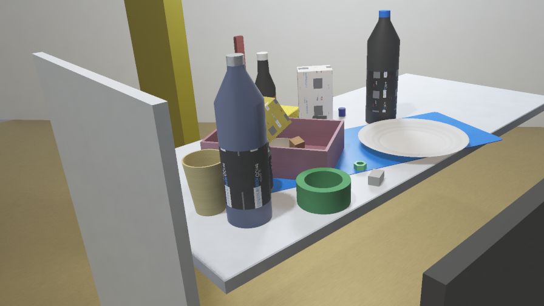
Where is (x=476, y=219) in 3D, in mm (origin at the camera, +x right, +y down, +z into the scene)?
(1104, 359, 2385)

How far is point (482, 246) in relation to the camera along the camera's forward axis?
14.88 inches

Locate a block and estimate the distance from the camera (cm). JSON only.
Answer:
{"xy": [376, 177], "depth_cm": 92.8}

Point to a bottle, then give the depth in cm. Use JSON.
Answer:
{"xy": [243, 147], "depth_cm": 75.1}

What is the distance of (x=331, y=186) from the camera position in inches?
36.13

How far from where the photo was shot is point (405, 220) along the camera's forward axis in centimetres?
242.2

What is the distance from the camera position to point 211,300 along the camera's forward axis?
1.932m

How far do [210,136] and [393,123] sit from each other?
517 millimetres

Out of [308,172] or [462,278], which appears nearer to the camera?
[462,278]

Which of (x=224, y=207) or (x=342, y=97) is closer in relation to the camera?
(x=224, y=207)

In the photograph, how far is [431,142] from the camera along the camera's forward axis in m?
1.115

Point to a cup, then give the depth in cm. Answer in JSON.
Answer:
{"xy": [205, 181], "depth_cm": 82.3}

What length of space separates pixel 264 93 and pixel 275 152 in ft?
0.867

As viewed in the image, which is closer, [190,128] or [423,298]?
[423,298]

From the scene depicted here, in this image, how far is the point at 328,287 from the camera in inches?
77.22

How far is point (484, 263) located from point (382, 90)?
89.4 centimetres

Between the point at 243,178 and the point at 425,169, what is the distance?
454 mm

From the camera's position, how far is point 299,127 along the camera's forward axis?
3.747 ft

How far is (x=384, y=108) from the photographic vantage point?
4.075 ft

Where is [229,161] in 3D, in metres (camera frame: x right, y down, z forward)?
(-0.075, 0.014, 0.769)
